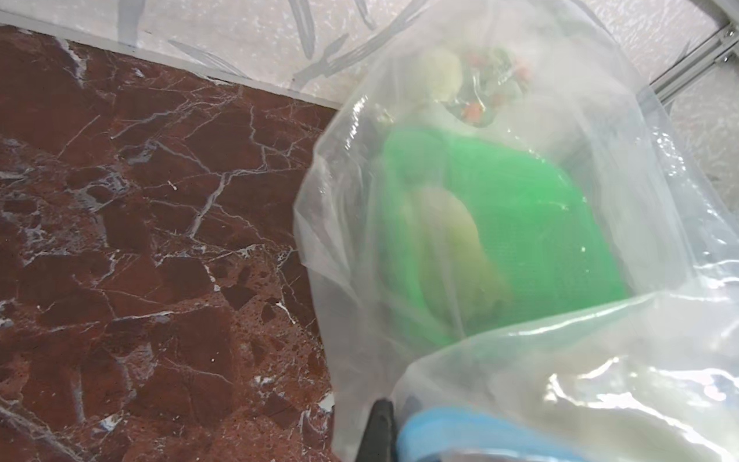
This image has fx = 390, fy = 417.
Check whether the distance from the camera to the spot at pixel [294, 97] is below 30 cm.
No
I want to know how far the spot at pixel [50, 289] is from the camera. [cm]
34.1 cm
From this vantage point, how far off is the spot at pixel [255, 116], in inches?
19.9 in
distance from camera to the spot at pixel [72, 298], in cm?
34.6 cm
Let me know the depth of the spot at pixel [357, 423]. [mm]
316 mm
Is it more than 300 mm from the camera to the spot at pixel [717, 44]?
Yes
